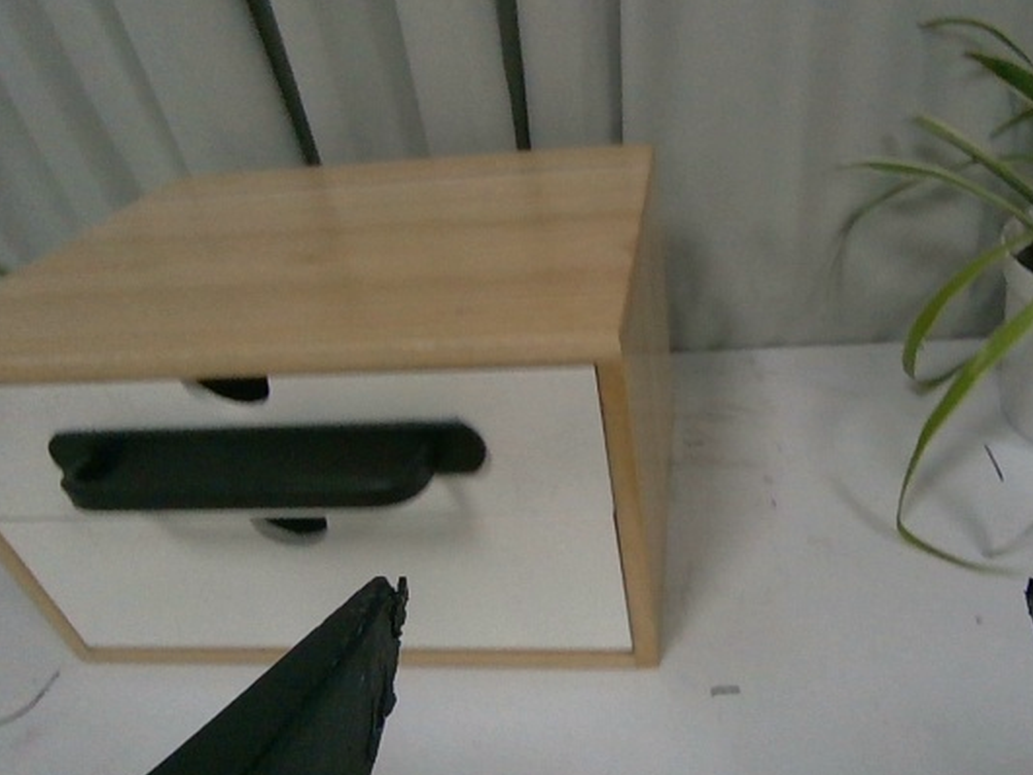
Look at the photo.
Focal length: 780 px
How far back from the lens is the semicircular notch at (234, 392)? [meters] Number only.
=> 0.340
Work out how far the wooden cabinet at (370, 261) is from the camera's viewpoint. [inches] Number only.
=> 15.6
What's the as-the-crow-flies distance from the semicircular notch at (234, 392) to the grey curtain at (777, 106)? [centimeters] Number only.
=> 41.7
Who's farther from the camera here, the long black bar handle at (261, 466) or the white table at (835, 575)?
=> white table
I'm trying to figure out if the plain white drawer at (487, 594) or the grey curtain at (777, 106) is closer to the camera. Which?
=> plain white drawer
